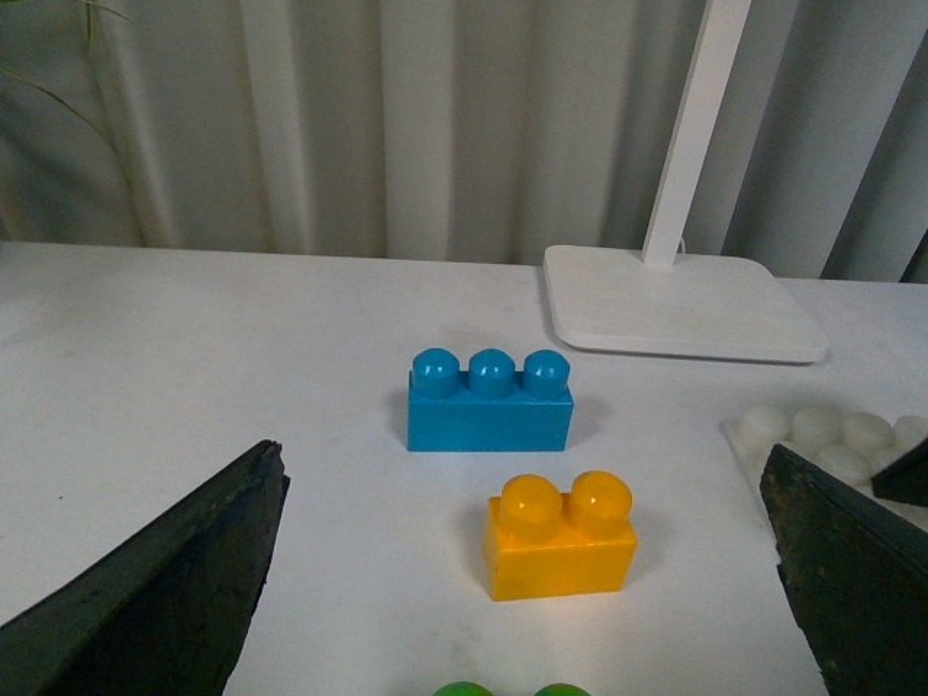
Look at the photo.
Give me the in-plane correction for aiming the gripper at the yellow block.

Right 3.3 cm, then down 12.9 cm

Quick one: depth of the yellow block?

Roughly 25.5 cm

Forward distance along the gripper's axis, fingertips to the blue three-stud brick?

Roughly 19.6 cm

